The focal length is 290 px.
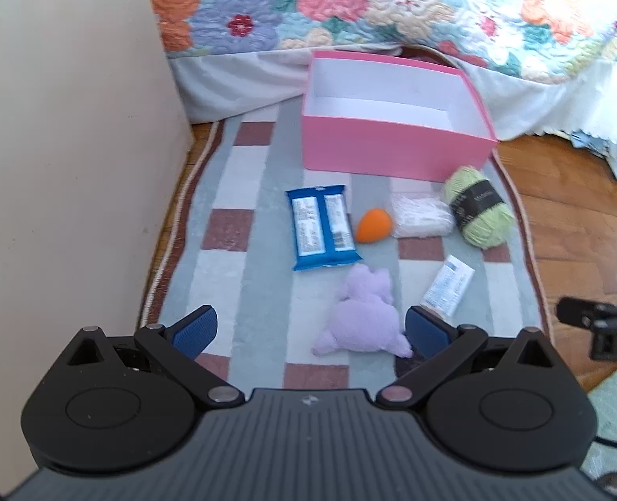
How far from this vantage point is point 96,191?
0.23 metres

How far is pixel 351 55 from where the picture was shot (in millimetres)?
428

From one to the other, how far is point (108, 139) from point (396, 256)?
1.206ft

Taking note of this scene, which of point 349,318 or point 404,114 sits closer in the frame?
point 349,318

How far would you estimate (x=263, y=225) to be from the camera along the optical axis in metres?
0.39

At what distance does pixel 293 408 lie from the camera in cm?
5.4

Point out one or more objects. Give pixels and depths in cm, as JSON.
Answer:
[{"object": "checked rug", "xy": [262, 232], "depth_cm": 38.5}, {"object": "orange egg-shaped sponge", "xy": [374, 225], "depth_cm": 36.1}, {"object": "green yarn skein", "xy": [479, 207], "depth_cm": 34.3}, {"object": "white packet", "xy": [447, 290], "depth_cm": 32.5}, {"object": "purple plush", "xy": [363, 316], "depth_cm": 31.2}, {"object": "floral quilt", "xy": [384, 24], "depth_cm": 39.8}]

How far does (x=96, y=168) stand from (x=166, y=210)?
0.539 ft

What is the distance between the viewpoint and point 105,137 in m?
0.23

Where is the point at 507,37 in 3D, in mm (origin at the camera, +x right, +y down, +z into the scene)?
(368, -389, 338)

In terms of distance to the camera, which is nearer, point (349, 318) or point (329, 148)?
point (349, 318)

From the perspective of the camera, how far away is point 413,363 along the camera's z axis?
0.31m

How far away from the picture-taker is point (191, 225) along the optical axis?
0.39 meters

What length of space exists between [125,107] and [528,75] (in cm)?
66.5

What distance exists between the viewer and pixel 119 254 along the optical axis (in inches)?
11.21

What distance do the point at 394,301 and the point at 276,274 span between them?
14.7 centimetres

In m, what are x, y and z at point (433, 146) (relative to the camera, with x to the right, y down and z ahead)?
(0.175, -0.144, 0.367)

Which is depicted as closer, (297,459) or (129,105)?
(297,459)
